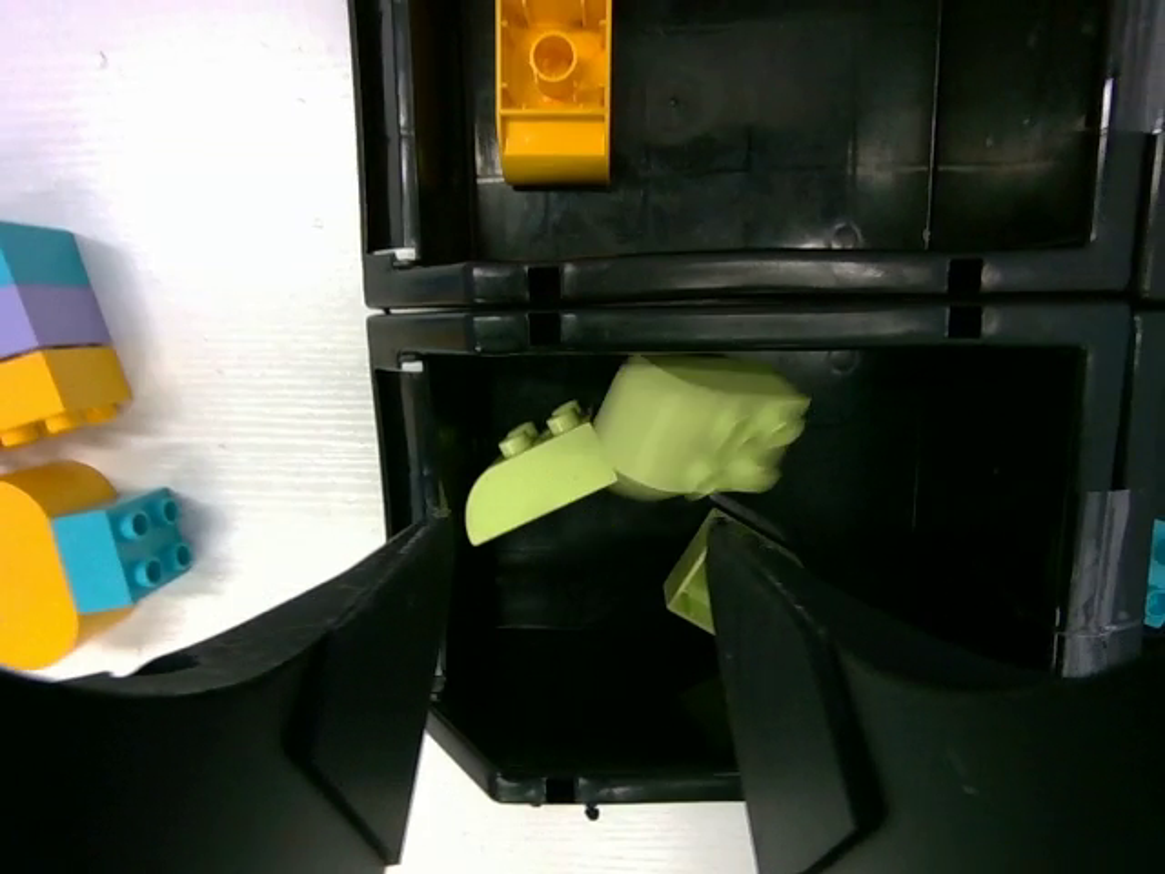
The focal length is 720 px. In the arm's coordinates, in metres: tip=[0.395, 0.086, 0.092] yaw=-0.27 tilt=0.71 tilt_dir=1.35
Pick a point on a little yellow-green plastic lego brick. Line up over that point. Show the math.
Little yellow-green plastic lego brick: at (543, 472)
Spot straight below the gripper: (587, 479)
Offset right in the picture ~ -0.013 m
Offset up in the picture ~ 0.002 m
Picture right, in the arm's axes = (cos(yaw), sin(yaw)) = (cos(-0.27), sin(-0.27)) = (0.964, -0.267)
Picture up, in the arm's axes = (-sin(yaw), cos(yaw)) = (0.267, 0.964)
Move = offset right * picture right + offset up * picture up = -0.013 * (0.964, -0.267) + 0.002 * (0.267, 0.964) = (-0.012, 0.005) m
Target = tip + move = (0.395, 0.086) + (-0.012, 0.005) = (0.383, 0.091) m
Distance to move = sqrt((-0.012)**2 + 0.005**2) = 0.013 m
Already lined up (within 0.02 m)? 0.013 < 0.02, so yes
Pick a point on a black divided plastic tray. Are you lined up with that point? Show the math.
Black divided plastic tray: at (840, 144)
Spot straight below the gripper: (587, 479)
Offset right in the picture ~ 0.076 m
Offset up in the picture ~ 0.097 m
Picture right, in the arm's axes = (cos(yaw), sin(yaw)) = (cos(-0.27), sin(-0.27)) = (0.964, -0.267)
Picture up, in the arm's axes = (-sin(yaw), cos(yaw)) = (0.267, 0.964)
Move = offset right * picture right + offset up * picture up = 0.076 * (0.964, -0.267) + 0.097 * (0.267, 0.964) = (0.099, 0.073) m
Target = tip + move = (0.395, 0.086) + (0.099, 0.073) = (0.494, 0.159) m
Distance to move = sqrt(0.099**2 + 0.073**2) = 0.123 m
Lined up (within 0.02 m)? 0.123 >= 0.02, so no
